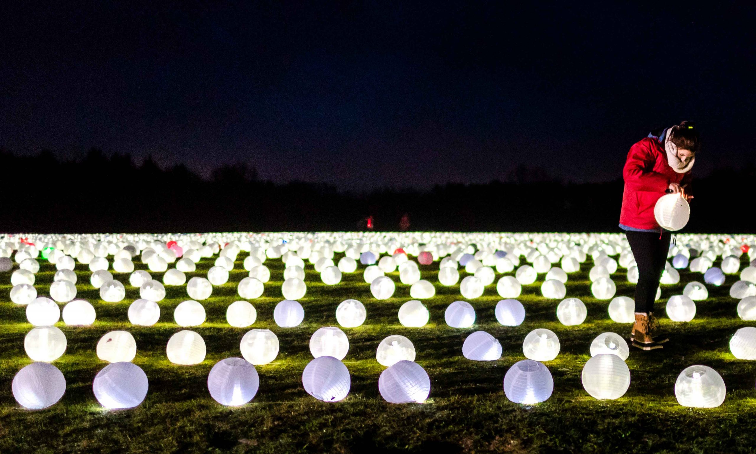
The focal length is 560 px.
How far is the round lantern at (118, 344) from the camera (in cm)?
484.8
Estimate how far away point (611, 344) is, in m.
4.645
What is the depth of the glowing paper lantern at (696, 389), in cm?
362.3
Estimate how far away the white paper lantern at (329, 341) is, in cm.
469.9
